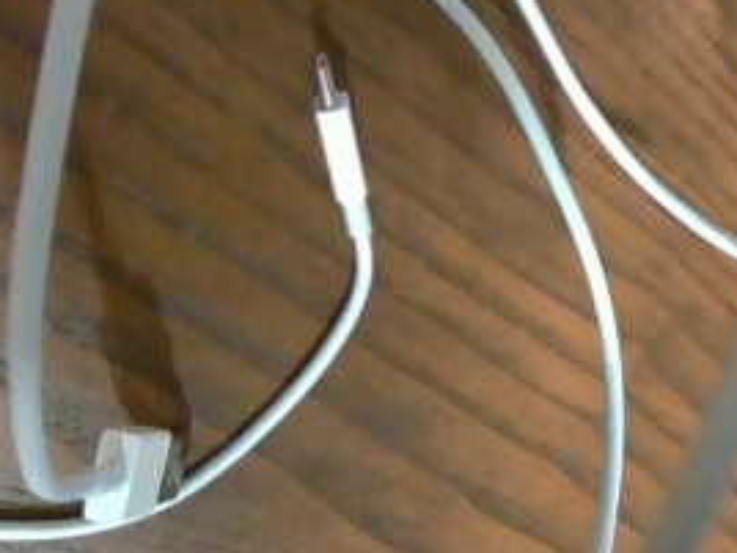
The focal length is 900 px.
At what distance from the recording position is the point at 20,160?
0.14m

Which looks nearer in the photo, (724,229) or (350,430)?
(350,430)

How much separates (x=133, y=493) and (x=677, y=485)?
12.3 cm

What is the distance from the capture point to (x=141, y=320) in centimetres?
15.7

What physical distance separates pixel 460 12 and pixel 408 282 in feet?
0.16

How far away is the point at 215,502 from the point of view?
0.17m

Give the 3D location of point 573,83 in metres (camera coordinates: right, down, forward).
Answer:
(0.040, -0.038, 0.173)

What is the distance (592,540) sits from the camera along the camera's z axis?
0.682 ft

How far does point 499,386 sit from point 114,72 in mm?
93

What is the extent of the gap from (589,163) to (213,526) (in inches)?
3.99

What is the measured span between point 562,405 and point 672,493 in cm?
4.1

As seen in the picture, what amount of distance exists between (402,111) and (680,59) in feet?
0.21

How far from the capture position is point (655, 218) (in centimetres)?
19.0

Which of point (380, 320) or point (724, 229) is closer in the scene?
point (380, 320)

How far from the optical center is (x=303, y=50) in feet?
0.51

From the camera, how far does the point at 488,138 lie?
0.560 ft

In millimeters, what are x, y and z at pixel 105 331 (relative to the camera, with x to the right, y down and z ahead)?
(-41, 9, 155)

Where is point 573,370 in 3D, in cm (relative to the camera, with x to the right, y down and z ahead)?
(4.5, 2.1, 19.2)

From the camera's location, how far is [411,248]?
171mm

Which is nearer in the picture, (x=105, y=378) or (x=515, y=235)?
(x=105, y=378)

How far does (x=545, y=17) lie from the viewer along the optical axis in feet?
0.55
